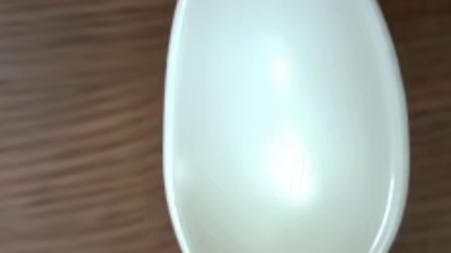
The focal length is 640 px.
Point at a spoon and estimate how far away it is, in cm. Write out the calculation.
Location: (283, 85)
Opposite edges: (169, 205), (402, 205)
Size in pixels = 402 − 169 = 233 px
Actual size ≈ 3.4 cm
Distance = focal length × actual size / size in pixels = 640 × 3.4 / 233 = 9.3 cm
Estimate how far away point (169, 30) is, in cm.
9.2
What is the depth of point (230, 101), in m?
0.09
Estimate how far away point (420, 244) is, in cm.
9.8
